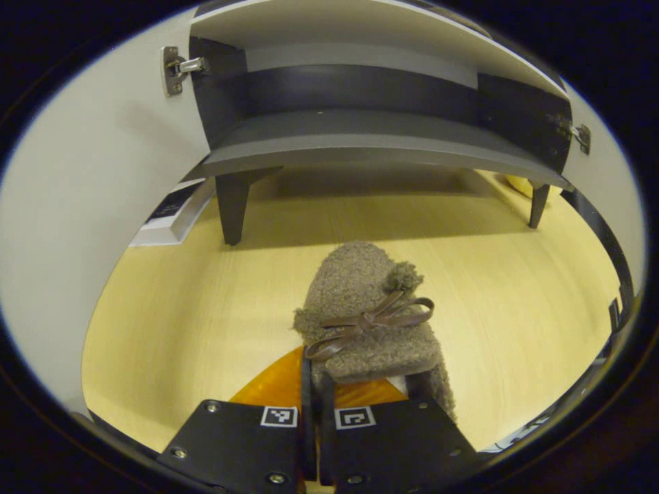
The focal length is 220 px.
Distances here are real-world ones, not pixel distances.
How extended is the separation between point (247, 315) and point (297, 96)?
1.221ft

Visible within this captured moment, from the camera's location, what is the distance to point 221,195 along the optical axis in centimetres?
18.4

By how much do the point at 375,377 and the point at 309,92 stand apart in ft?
1.350

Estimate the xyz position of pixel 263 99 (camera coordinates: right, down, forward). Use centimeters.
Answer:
(-10.5, -28.3, 27.6)

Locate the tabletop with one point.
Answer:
(182, 322)

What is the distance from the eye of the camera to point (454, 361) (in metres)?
0.147

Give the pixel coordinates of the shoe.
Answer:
(367, 322)

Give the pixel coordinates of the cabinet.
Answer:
(366, 137)

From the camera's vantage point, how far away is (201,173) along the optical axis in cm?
13.8

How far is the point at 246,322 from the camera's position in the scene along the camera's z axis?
0.182 meters

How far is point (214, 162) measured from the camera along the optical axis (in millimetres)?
134

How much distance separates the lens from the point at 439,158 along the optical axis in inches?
5.69

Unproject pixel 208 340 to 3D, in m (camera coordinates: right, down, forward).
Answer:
(-0.111, 0.100, 0.165)

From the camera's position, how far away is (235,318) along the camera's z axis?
18.4 cm

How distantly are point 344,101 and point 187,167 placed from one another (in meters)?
0.306

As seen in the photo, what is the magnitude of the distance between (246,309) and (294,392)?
0.434 ft

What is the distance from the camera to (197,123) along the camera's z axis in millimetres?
118
